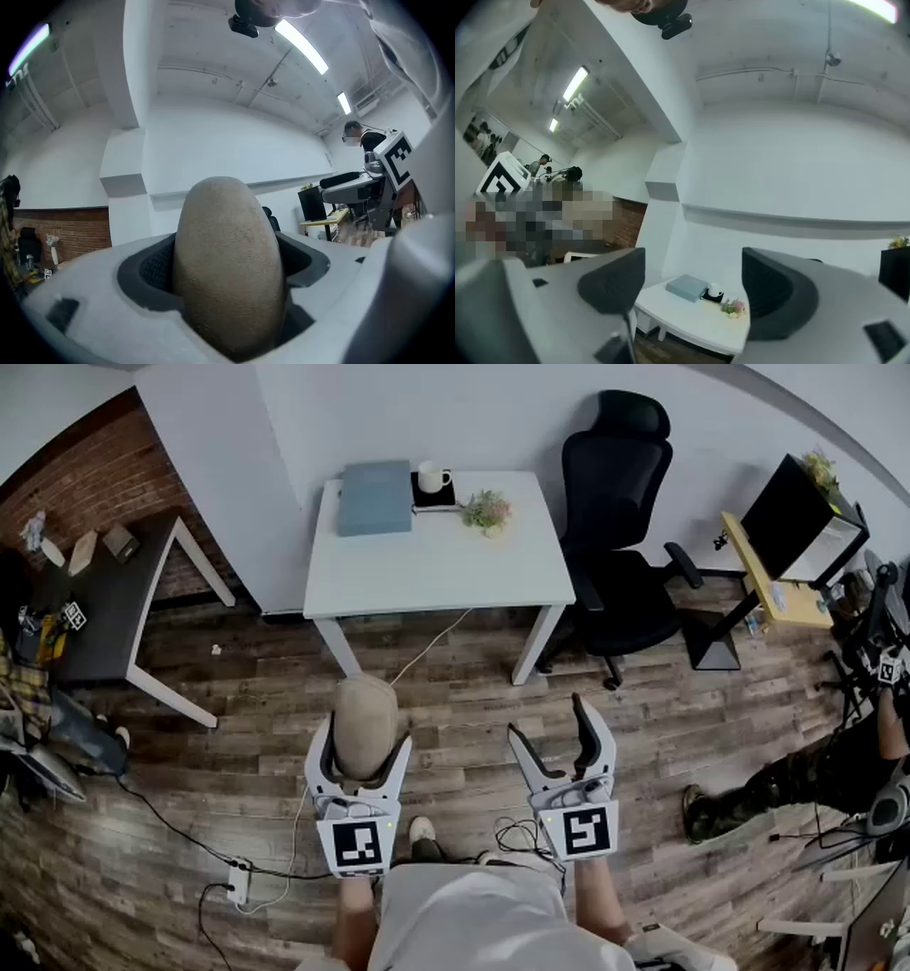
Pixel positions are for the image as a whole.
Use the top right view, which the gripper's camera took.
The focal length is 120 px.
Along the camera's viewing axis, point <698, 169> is 133.2 cm out.
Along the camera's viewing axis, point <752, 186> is 100.4 cm out.
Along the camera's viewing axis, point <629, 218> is 168.4 cm out.
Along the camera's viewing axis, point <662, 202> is 130.3 cm out.
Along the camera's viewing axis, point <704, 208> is 119.7 cm out.
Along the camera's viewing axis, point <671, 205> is 124.0 cm out.
